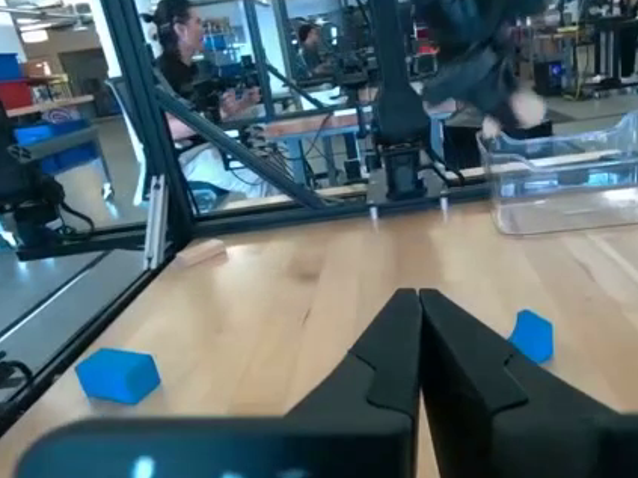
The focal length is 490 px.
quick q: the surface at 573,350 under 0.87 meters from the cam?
Yes.
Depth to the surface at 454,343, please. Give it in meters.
Close to 0.08 meters.
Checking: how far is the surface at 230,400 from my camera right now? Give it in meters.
It's roughly 0.40 meters from the lens.
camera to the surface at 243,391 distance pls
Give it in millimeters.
Close to 406 millimeters.
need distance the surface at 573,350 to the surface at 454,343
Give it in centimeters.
~34 centimeters
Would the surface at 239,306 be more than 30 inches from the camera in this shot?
No.
